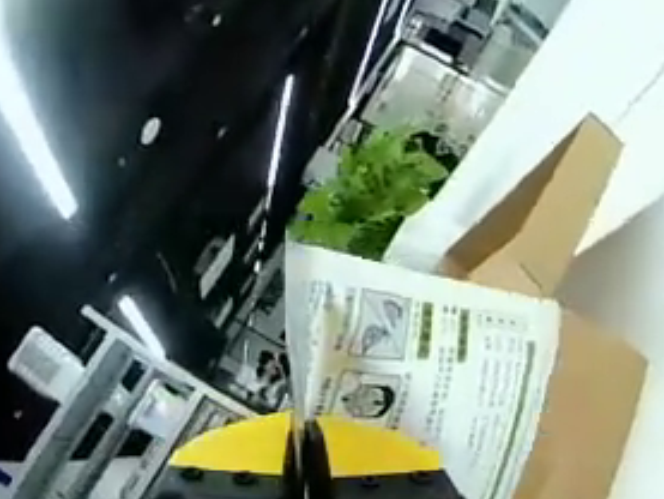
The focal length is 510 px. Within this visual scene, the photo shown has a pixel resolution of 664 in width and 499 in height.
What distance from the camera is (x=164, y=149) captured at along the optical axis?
3.438 m

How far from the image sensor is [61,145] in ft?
7.988

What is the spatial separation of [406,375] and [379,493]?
49 millimetres

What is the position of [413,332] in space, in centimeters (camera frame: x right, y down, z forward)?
(2.1, 2.2, 12.9)

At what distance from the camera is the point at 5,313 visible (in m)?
2.603

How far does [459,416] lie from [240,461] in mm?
70

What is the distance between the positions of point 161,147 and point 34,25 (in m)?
1.602

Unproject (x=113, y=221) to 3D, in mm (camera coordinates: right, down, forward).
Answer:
(-1533, -172, 3320)

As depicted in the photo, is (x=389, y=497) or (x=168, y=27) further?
(x=168, y=27)

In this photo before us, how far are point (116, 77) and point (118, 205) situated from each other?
995 mm

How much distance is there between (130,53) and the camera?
256.4 cm

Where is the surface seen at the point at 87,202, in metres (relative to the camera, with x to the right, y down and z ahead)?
(-1.551, -0.273, 2.931)

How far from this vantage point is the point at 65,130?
7.949ft

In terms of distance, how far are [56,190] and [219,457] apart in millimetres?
2885

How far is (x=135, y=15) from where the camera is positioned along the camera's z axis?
241.6 centimetres

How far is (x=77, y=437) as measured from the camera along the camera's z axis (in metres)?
2.388

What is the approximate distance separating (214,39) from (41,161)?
5.167 feet

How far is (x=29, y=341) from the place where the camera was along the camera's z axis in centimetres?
226.8

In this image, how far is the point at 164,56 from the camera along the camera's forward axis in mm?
2859
